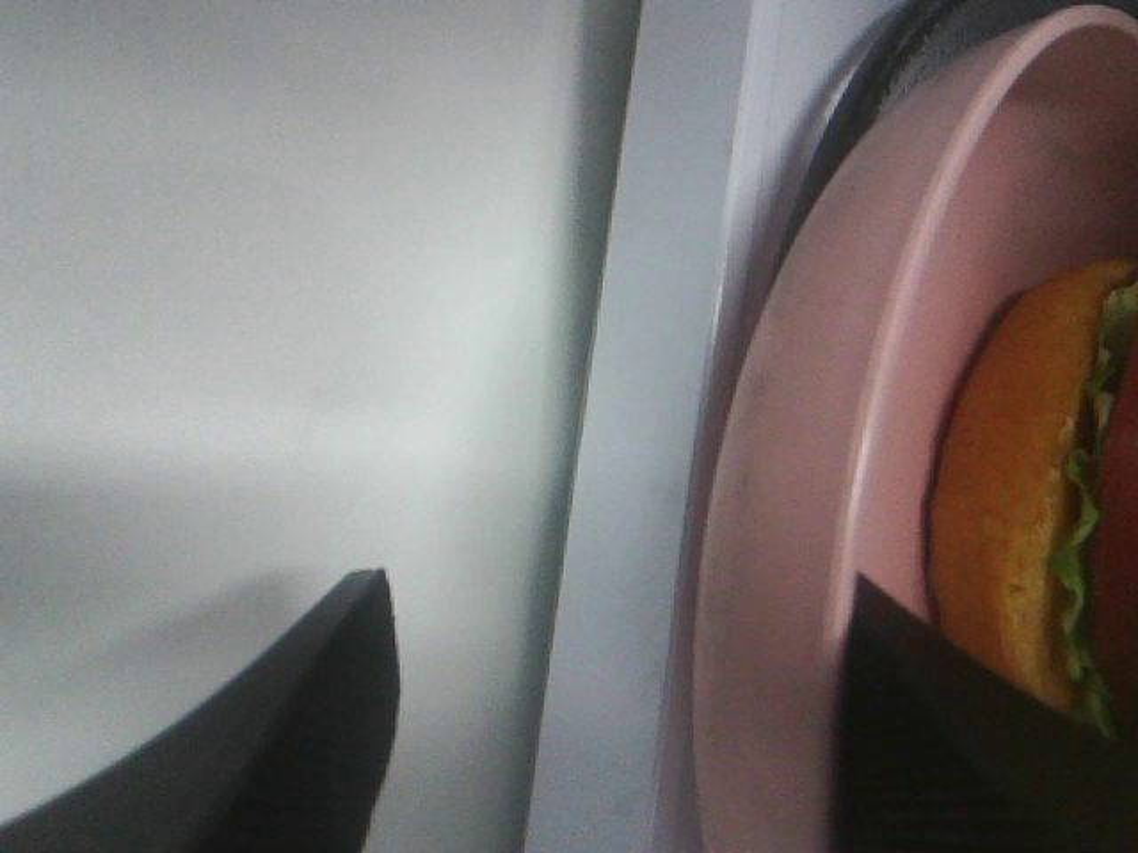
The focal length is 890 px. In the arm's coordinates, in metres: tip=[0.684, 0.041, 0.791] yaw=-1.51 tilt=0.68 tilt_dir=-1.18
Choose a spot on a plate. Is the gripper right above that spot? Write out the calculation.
Plate: at (993, 182)
Going straight down, the gripper lands at: (388, 530)
Error right in the image ≈ 0.115 m
Error up in the image ≈ 0.065 m
Image right, in the arm's axes = (cos(yaw), sin(yaw)) = (cos(-1.51), sin(-1.51)) = (0.061, -0.998)
Image up, in the arm's axes = (-sin(yaw), cos(yaw)) = (0.998, 0.061)
Move = error right × image right + error up × image up = 0.115 × (0.061, -0.998) + 0.065 × (0.998, 0.061) = (0.072, -0.111) m
New position = tip + move = (0.684, 0.041) + (0.072, -0.111) = (0.756, -0.070) m
Length of the move = √(0.072² + (-0.111)²) = 0.132 m
Lined up (within 0.02 m)? 0.132 ≥ 0.02, so no
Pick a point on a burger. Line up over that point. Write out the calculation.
Burger: at (1033, 502)
Going straight down, the gripper lands at: (388, 530)
Error right in the image ≈ 0.113 m
Error up in the image ≈ 0.000 m
Image right, in the arm's axes = (cos(yaw), sin(yaw)) = (cos(-1.51), sin(-1.51)) = (0.061, -0.998)
Image up, in the arm's axes = (-sin(yaw), cos(yaw)) = (0.998, 0.061)
Move = error right × image right + error up × image up = 0.113 × (0.061, -0.998) + 0.000 × (0.998, 0.061) = (0.007, -0.113) m
New position = tip + move = (0.684, 0.041) + (0.007, -0.113) = (0.691, -0.072) m
Length of the move = √(0.007² + (-0.113)²) = 0.113 m
Lined up before the move (within 0.02 m)? 0.113 ≥ 0.02, so no
